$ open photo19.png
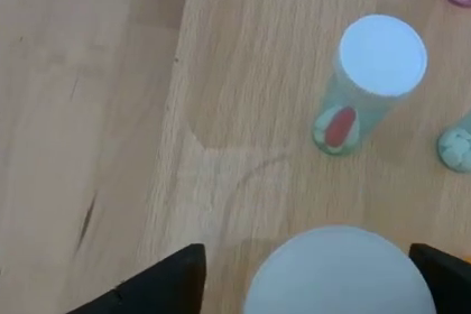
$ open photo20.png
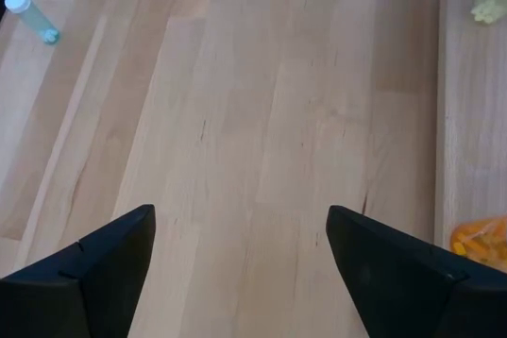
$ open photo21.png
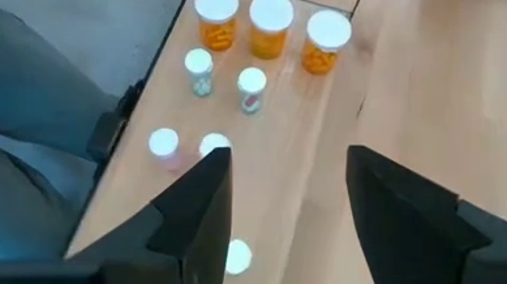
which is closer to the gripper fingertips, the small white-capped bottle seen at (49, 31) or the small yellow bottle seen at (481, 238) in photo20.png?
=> small yellow bottle
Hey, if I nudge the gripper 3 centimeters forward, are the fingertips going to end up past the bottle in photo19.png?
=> Yep
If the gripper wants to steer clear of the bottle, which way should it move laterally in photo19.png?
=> left
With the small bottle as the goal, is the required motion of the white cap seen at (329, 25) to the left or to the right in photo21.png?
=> left
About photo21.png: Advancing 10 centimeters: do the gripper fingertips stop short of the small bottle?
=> Yep
